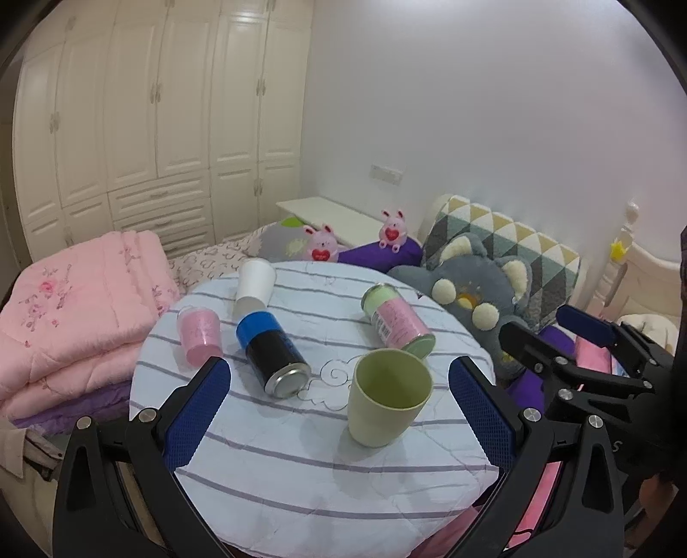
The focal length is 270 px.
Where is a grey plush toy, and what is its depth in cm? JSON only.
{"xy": [483, 291], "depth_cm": 81.1}
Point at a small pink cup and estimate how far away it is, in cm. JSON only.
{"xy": [196, 324], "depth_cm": 32.6}
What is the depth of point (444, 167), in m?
1.159
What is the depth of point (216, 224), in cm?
189.4
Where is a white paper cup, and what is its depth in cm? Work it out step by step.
Location: (256, 274)
Endpoints: (237, 287), (272, 292)
Apparent span = √((272 − 237)² + (292 − 287)²) = 35 px
Real span ≈ 6.0 cm
Depth = focal length × real span / apparent span = 270 × 6.0 / 35 = 46.3 cm
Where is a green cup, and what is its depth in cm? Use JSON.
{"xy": [392, 382], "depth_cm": 28.1}
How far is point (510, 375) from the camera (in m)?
0.655
